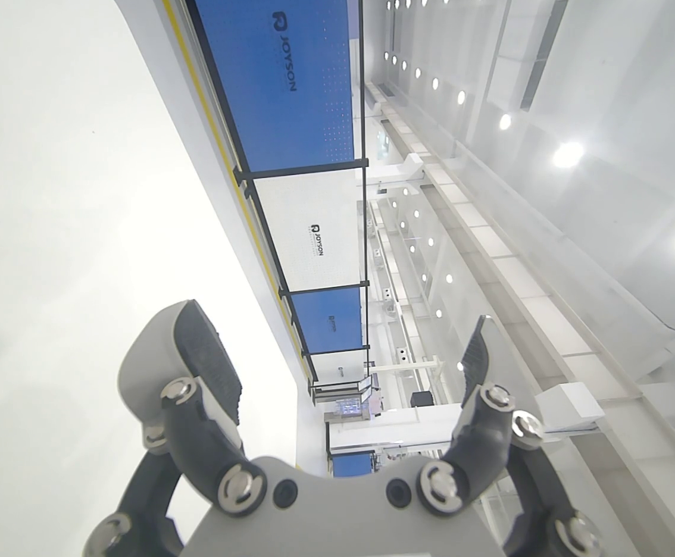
[request] camera to the spot at (425, 202) distance pls
Answer in a sentence.
[reply] The camera's distance to the spot at (425, 202) comes out to 6.68 m.
[request] What's the distance from my viewpoint to the spot at (616, 106)? Answer in a sentence.
[reply] Looking through the camera, the spot at (616, 106) is about 2.82 m away.
[request] Is the spot at (459, 251) nearer to the camera than the table at (55, 178), or the other way round? Answer in a sentence.
[reply] Comparing the table at (55, 178) with the spot at (459, 251), the nearer to the camera is the table at (55, 178).
[request] Depth estimate for the spot at (457, 155), please. Answer in a sentence.
[reply] From the lens, the spot at (457, 155) is about 5.78 m away.
[request] What's the camera depth reading for the spot at (487, 63)? Answer in a sentence.
[reply] The spot at (487, 63) lies at roughly 4.75 m from the camera.
[request] Camera distance of the spot at (297, 166)? Tell me briefly.
[reply] The spot at (297, 166) sits 2.30 m from the camera.
